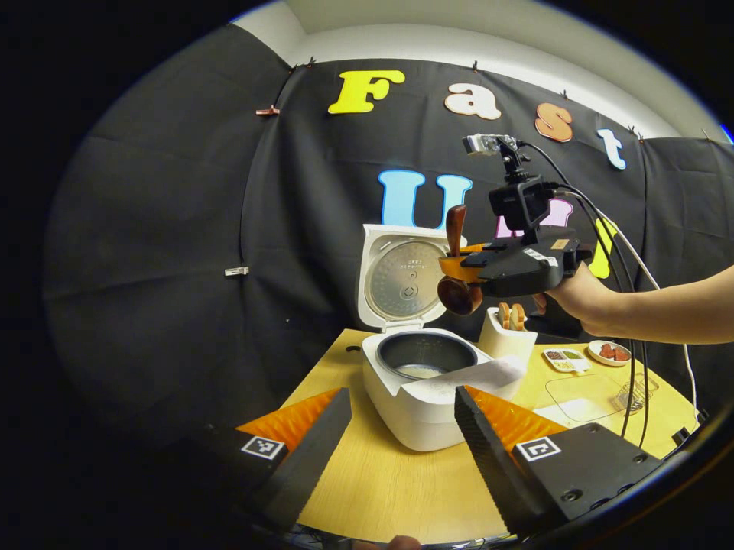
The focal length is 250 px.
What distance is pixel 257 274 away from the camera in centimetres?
87.5

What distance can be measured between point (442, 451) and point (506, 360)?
8.88 inches

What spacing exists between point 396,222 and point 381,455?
750 mm

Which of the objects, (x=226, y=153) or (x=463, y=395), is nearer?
(x=463, y=395)

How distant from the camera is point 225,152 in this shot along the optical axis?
644 millimetres

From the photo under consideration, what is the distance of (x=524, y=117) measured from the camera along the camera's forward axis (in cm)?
64.9

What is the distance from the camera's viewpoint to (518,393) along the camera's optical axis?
0.462m

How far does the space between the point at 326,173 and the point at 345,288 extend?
0.478m

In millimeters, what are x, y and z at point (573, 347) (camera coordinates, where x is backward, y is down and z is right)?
(-661, 323, 790)

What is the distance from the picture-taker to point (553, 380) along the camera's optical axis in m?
0.480

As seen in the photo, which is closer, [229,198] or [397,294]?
[397,294]

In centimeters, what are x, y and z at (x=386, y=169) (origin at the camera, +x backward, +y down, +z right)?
(-77.8, -41.9, 5.7)

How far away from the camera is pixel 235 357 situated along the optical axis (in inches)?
31.83

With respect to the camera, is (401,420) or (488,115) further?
(488,115)

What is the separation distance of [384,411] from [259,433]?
343 mm

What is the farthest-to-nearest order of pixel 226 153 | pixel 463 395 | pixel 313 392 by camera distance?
pixel 226 153
pixel 313 392
pixel 463 395

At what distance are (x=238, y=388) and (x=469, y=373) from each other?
2.983ft

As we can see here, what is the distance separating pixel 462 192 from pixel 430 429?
31.28 inches

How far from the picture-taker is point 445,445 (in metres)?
0.312

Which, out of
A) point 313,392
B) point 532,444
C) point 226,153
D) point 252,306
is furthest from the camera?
point 252,306

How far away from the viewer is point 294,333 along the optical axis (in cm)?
92.6

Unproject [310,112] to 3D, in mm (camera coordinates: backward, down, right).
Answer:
(-759, -732, -257)

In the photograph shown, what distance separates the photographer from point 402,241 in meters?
0.463
